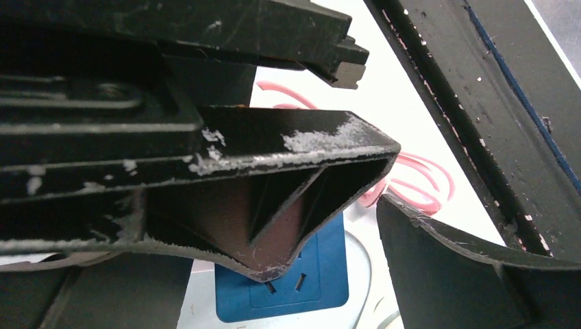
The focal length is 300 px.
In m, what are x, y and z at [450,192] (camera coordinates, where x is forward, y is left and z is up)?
(0.229, -0.123, -0.022)

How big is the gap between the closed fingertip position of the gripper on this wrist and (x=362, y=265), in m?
0.114

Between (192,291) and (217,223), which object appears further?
(192,291)

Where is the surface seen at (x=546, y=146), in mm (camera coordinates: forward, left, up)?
(268, -233, 17)

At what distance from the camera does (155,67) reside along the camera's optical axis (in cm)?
5.3

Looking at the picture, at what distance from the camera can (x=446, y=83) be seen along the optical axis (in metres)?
0.265

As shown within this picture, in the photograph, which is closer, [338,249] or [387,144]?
[387,144]

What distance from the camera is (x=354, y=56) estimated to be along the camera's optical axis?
69 millimetres

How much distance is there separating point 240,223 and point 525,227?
285mm

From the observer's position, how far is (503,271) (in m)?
0.059

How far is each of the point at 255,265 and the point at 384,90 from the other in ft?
0.676

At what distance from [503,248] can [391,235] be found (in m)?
0.048

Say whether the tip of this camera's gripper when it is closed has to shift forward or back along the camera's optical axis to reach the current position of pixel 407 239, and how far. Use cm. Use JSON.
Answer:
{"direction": "back", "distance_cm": 4.0}

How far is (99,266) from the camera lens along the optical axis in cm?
7.0

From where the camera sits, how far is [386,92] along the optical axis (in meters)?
0.254

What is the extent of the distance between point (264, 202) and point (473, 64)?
0.906ft

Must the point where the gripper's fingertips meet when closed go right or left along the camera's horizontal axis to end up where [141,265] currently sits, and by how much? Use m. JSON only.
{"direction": "left", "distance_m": 0.044}

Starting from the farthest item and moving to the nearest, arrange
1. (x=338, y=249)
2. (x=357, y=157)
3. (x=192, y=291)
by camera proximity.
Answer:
(x=192, y=291), (x=338, y=249), (x=357, y=157)

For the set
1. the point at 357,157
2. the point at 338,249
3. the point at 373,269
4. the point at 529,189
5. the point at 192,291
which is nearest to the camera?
the point at 357,157

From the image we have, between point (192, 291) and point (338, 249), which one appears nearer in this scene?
point (338, 249)

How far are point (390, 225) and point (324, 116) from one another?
7.3 centimetres

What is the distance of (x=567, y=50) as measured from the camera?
0.933ft

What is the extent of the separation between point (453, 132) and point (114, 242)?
277 millimetres

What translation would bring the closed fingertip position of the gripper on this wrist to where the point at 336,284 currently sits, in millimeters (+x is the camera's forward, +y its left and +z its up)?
(-18, -21, -34)

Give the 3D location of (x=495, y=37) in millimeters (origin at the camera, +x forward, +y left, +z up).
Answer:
(274, -190, 119)

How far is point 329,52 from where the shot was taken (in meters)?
0.064

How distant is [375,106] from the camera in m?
0.251
